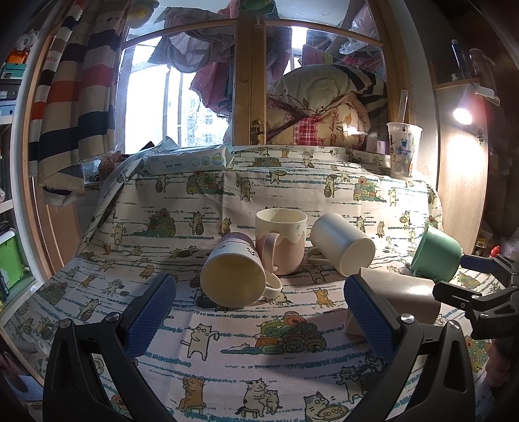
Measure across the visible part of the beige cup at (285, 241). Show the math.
Real size ≈ 7.5 cm
Edge pixels: (255, 240), (304, 242)
Size in pixels = √((304 − 255)² + (242 − 240)²) = 49 px
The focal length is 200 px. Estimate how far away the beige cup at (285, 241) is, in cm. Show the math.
Depth = focal length × real size / size in pixels = 200 × 7.5 / 49 = 30.6 cm
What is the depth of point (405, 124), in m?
0.381
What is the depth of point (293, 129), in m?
0.578
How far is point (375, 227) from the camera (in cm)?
45.5
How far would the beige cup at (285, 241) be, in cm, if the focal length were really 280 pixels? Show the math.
Depth = focal length × real size / size in pixels = 280 × 7.5 / 49 = 42.9 cm
